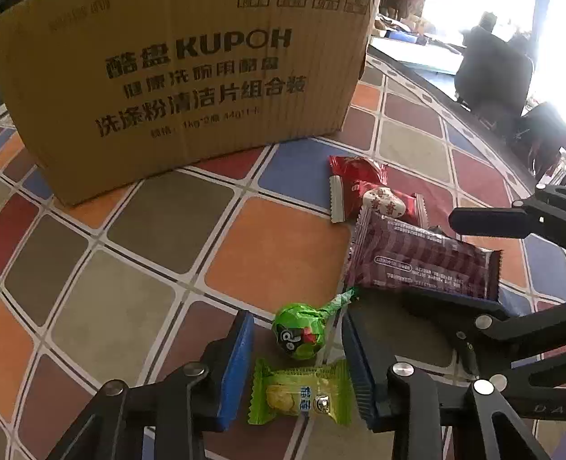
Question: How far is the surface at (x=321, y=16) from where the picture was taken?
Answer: Looks like 125 mm.

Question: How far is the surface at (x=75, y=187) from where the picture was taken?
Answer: Looks like 148 mm.

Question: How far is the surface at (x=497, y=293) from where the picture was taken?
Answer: Looks like 120 mm.

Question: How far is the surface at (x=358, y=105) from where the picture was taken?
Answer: Looks like 260 mm.

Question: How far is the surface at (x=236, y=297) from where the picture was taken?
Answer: Looks like 136 mm.

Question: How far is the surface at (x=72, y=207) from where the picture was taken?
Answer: Looks like 162 mm.

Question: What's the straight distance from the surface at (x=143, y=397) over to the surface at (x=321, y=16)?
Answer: My estimate is 195 mm.

